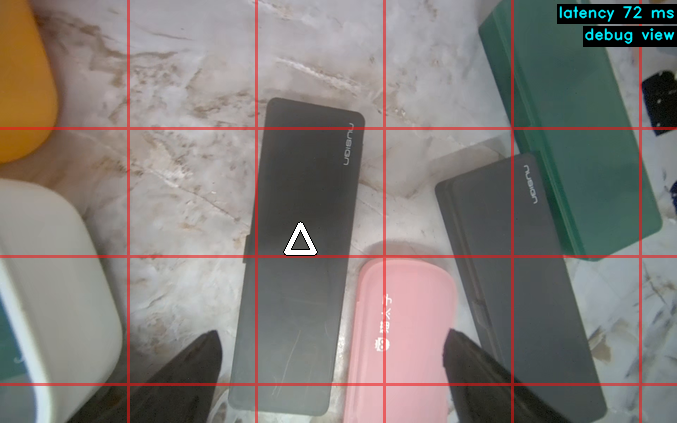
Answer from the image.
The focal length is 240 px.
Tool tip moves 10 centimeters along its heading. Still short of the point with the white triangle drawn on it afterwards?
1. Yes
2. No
2.
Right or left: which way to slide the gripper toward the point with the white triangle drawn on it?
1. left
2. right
1.
